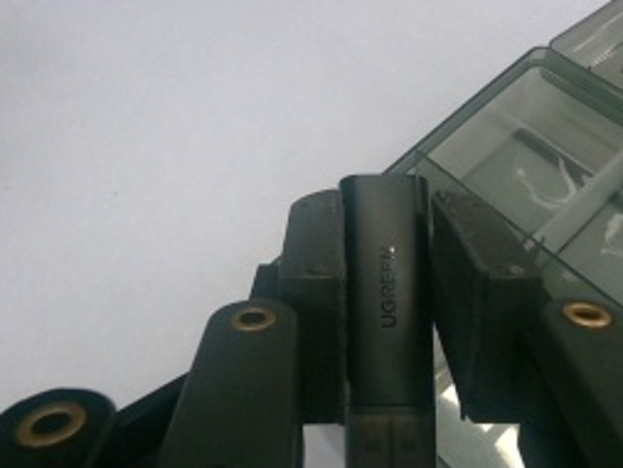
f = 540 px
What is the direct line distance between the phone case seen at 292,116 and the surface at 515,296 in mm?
phone case not found

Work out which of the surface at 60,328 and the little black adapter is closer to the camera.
little black adapter

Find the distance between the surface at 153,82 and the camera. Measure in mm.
269

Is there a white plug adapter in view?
no

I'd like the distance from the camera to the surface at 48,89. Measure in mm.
279

